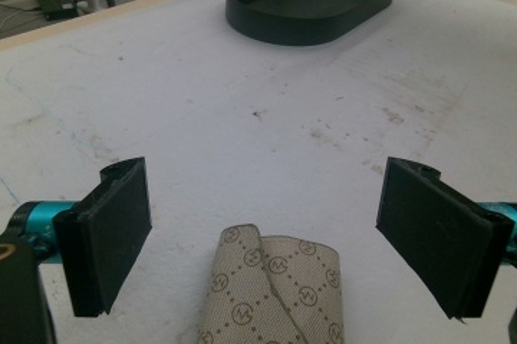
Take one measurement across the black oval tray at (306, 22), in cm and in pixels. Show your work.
Actual size ≈ 16.4 cm
Edge pixels: (229, 22), (361, 22)
Size in the image = 361 - 229 = 132 px
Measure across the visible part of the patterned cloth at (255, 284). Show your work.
Actual size ≈ 6.0 cm
Edge pixels: (208, 284), (341, 284)
Size in the image = 341 - 208 = 133 px
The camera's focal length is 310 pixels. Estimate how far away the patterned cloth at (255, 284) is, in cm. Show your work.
Distance = focal length * actual size / size in the image = 310 * 6.0 / 133 = 14.0 cm
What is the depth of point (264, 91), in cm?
28.2
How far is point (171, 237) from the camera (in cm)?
17.7
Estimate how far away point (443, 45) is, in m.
0.368
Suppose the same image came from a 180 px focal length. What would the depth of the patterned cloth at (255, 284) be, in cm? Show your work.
Distance = focal length * actual size / size in the image = 180 * 6.0 / 133 = 8.1 cm
